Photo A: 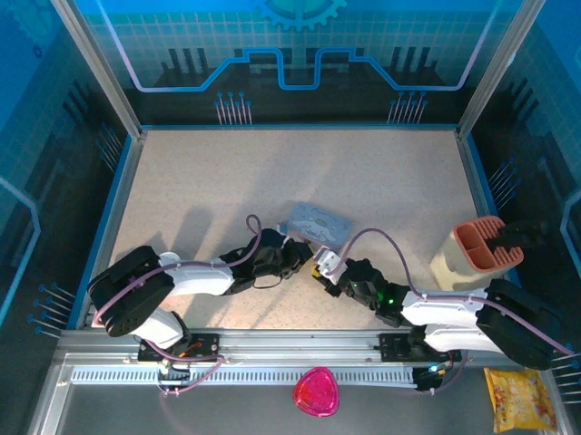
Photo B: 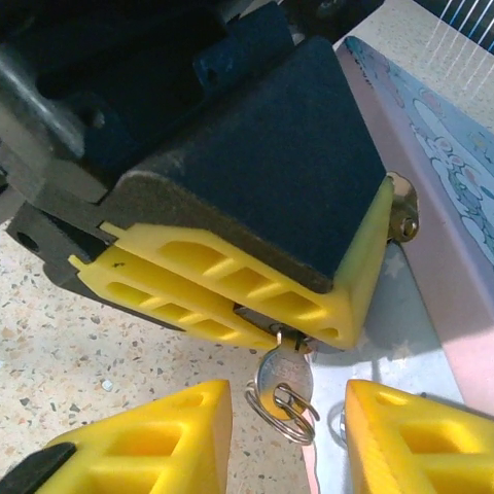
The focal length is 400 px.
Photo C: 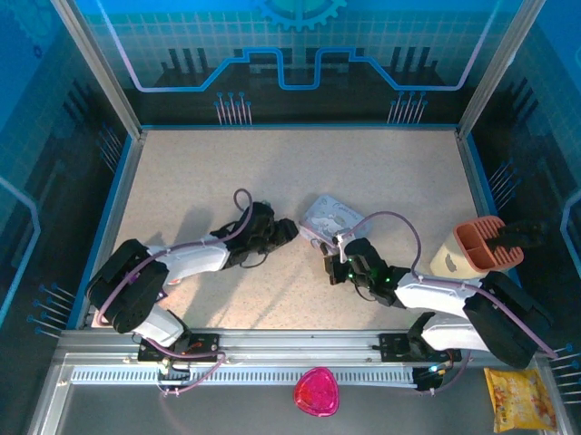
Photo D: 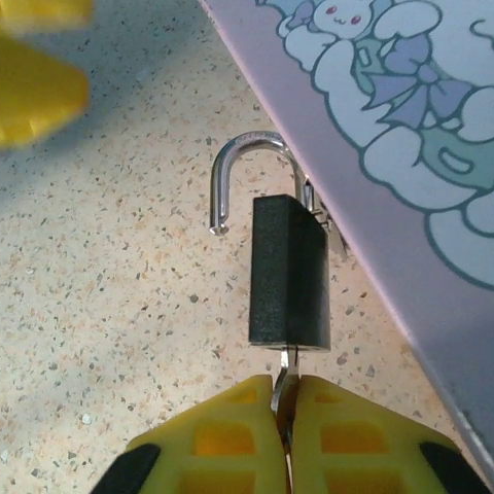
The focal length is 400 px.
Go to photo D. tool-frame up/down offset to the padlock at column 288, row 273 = 3 cm up
